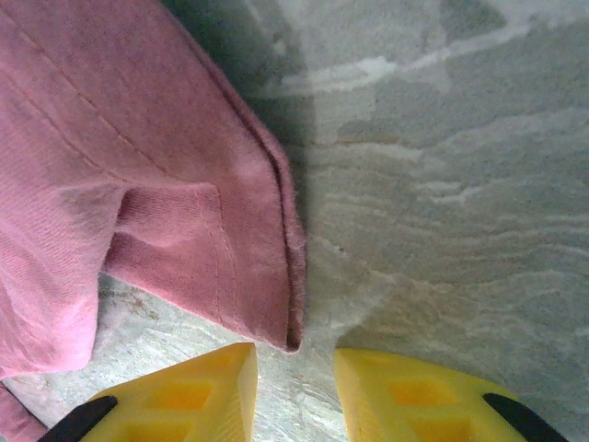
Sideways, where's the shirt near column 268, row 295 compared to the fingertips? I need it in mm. 7 millimetres to the left
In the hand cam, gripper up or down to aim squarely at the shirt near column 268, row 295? up
